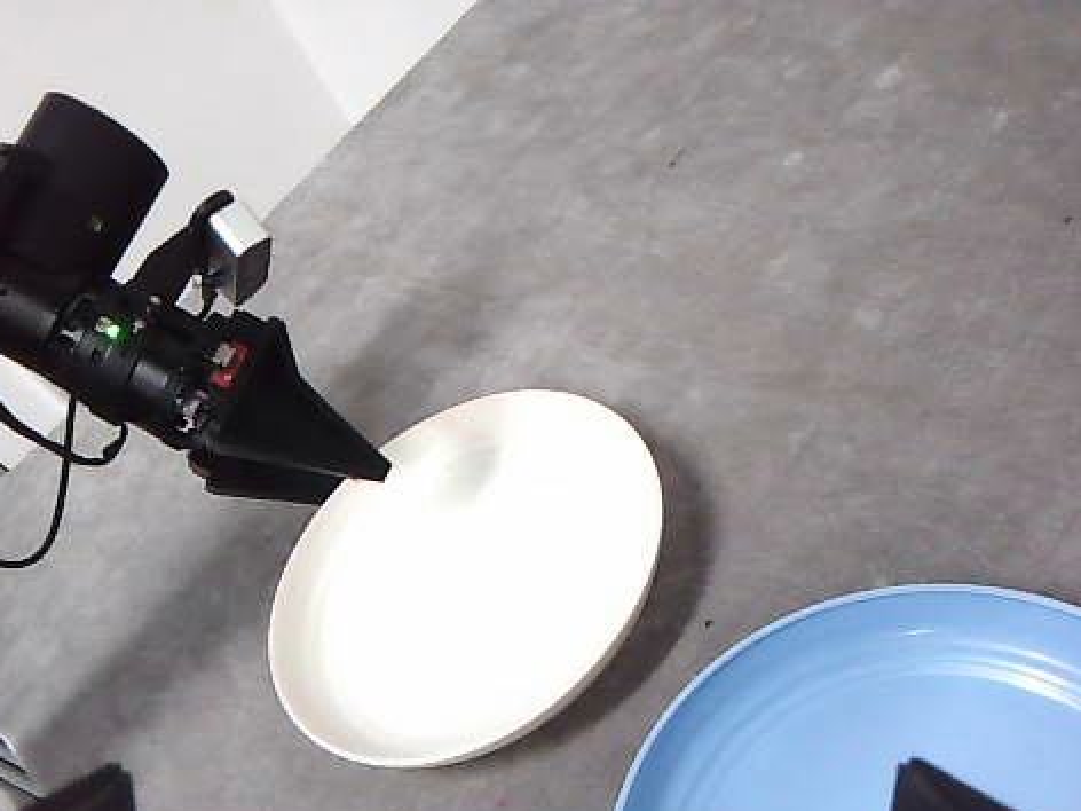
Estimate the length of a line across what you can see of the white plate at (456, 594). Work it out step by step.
Actual size ≈ 19.2 cm
Edges: (302, 727), (635, 436)
Apparent size = √((635 − 302)² + (727 − 436)²) = 442 px
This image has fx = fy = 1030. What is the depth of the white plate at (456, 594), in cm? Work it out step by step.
Depth = focal length × actual size / apparent size = 1030 × 19.2 / 442 = 44.7 cm
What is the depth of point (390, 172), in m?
0.765
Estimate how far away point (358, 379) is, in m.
0.631
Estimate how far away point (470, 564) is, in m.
0.484
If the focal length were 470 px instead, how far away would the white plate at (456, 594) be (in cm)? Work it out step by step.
Depth = focal length × actual size / apparent size = 470 × 19.2 / 442 = 20.4 cm
